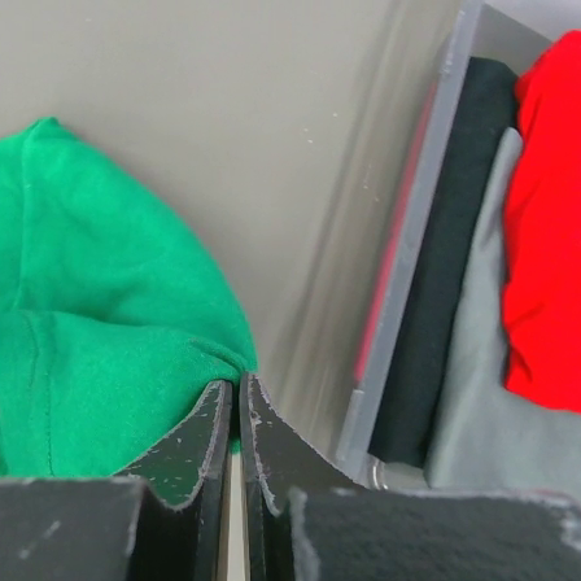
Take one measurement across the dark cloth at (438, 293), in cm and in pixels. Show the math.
True size: about 26.3 cm
Edge pixels: (394, 461), (500, 63)
Size in the image = sqrt((500 - 394)^2 + (461 - 63)^2) = 412 px
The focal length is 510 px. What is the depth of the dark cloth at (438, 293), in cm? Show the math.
Depth = focal length * true size / size in the image = 510 * 26.3 / 412 = 32.6 cm
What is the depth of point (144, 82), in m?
0.34
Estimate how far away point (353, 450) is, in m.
0.25
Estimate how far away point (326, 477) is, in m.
0.08
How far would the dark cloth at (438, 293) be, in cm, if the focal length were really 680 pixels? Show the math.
Depth = focal length * true size / size in the image = 680 * 26.3 / 412 = 43.4 cm
